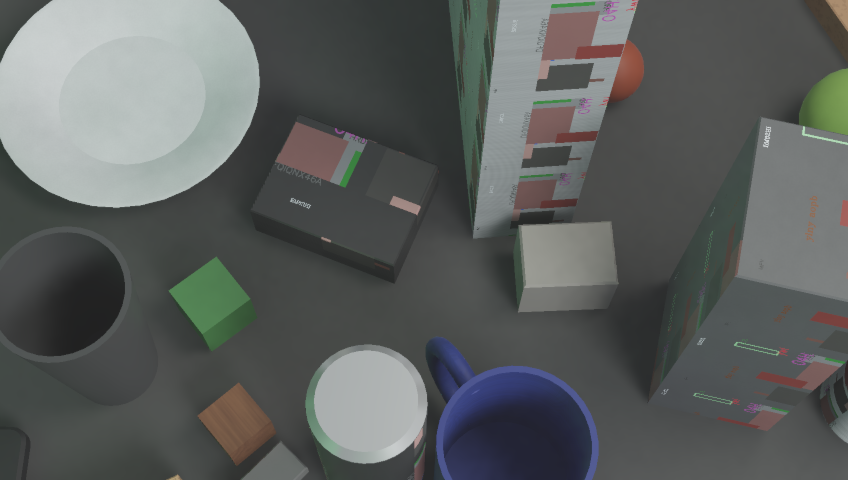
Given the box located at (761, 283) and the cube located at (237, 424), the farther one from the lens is the cube.
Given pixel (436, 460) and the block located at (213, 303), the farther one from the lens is the block located at (213, 303).
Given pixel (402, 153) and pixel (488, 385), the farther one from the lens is pixel (402, 153).
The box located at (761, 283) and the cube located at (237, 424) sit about twenty-eight centimetres from each other.
